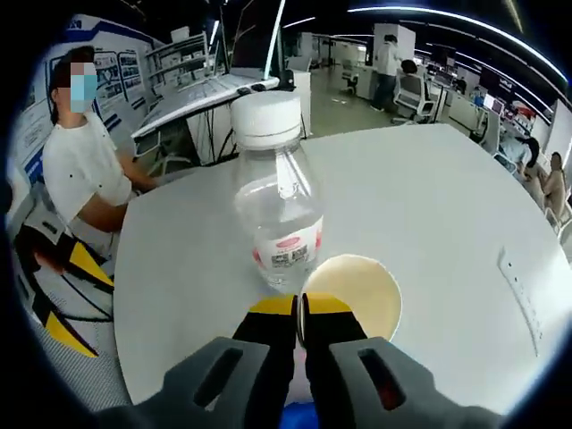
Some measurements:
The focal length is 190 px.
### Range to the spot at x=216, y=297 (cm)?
The range from the camera to the spot at x=216, y=297 is 17.5 cm.

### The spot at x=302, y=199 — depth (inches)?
The spot at x=302, y=199 is at a depth of 3.8 in.

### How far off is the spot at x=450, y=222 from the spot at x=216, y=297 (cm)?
The spot at x=450, y=222 lies at a distance from the spot at x=216, y=297 of about 35.1 cm.

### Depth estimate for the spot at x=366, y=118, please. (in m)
The spot at x=366, y=118 lies at roughly 2.494 m from the camera.

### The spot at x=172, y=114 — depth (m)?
Looking through the camera, the spot at x=172, y=114 is about 0.214 m away.

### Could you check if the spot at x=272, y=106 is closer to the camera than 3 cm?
No.

